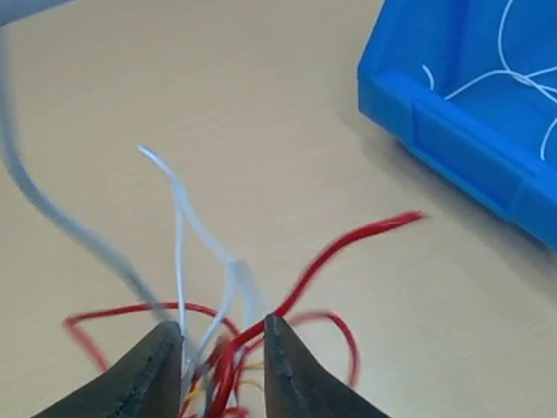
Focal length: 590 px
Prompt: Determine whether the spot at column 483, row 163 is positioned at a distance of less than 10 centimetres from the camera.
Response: No

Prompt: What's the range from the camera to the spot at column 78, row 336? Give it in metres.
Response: 0.310 metres

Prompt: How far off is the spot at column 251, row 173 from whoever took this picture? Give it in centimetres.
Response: 36.3 centimetres

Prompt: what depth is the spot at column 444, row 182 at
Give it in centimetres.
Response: 34.1 centimetres

